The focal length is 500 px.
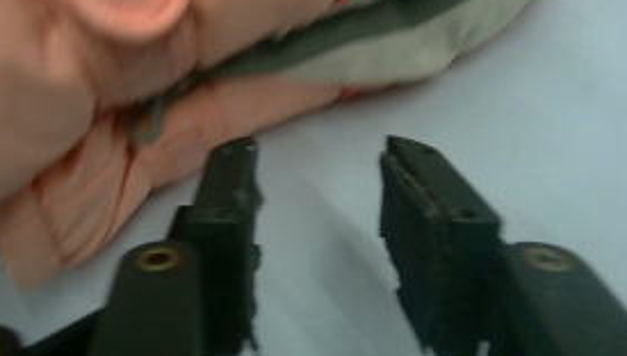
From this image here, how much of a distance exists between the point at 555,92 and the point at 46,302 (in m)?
0.162

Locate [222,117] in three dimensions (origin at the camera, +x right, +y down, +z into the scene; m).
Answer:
(-0.026, -0.017, 0.137)

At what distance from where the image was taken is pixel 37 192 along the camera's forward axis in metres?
0.106

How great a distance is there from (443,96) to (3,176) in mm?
128

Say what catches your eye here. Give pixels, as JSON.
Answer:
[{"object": "gloves", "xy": [137, 23]}]

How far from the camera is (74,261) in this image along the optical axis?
0.404ft

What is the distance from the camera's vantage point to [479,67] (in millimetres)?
168

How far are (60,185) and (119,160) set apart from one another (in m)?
0.018

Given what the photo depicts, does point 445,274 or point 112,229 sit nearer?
point 445,274

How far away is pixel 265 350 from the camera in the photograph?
12.8 centimetres

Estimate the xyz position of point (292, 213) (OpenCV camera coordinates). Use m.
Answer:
(-0.006, 0.010, 0.146)

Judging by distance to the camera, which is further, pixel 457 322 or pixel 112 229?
pixel 112 229

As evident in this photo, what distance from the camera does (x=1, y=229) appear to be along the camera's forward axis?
3.99 inches

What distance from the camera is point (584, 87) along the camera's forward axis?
16.3 centimetres

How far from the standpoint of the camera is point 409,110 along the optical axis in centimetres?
16.1

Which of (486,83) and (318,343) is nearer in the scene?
(318,343)

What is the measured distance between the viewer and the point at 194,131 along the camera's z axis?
13.4 cm

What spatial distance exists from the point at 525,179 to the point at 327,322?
0.071m
